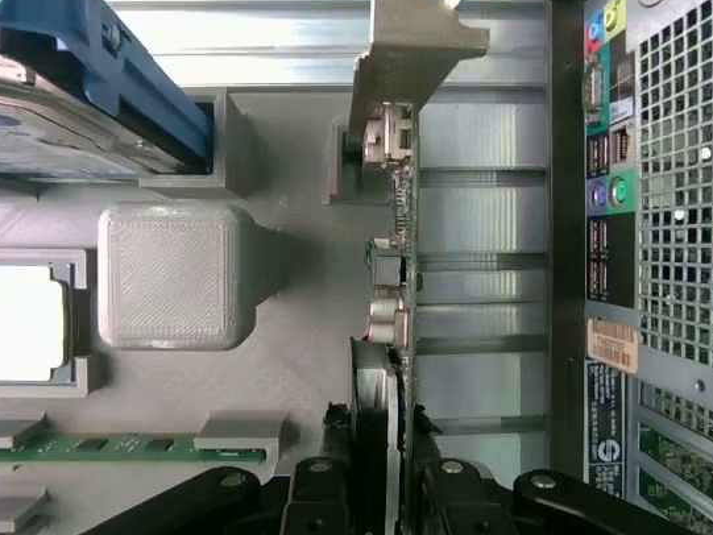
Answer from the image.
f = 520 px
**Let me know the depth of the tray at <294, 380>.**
0.242 m

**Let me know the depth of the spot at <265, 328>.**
0.240 m

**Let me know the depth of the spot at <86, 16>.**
0.096 m

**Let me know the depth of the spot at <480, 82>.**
0.246 m

